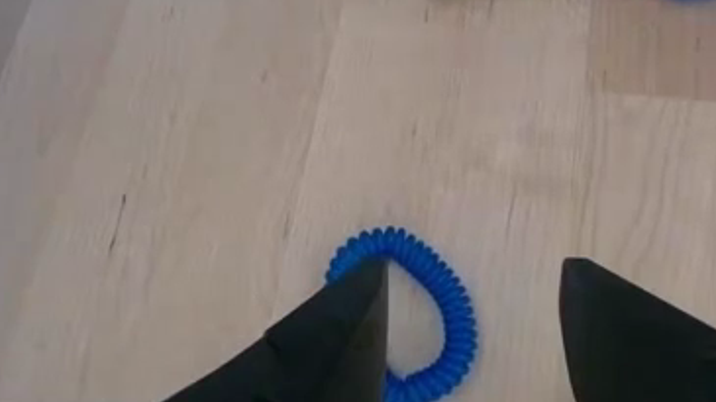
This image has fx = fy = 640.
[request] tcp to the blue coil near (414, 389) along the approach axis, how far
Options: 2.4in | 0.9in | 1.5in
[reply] 2.4in
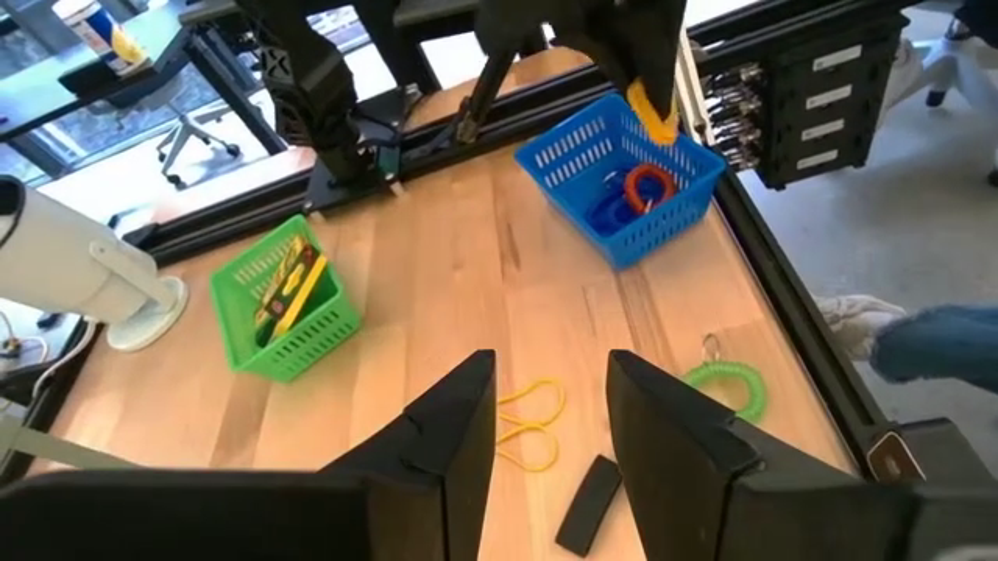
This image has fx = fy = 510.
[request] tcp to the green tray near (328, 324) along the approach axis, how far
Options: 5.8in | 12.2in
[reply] 12.2in
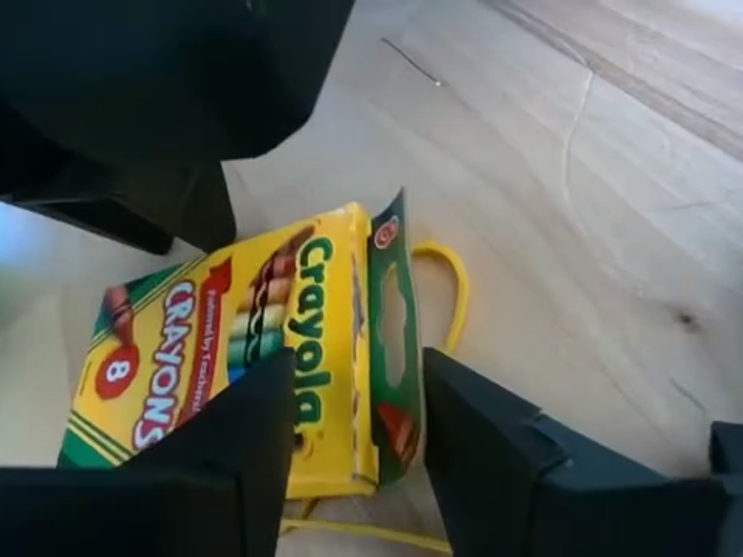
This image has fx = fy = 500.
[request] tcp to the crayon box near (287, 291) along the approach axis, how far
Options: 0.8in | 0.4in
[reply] 0.8in
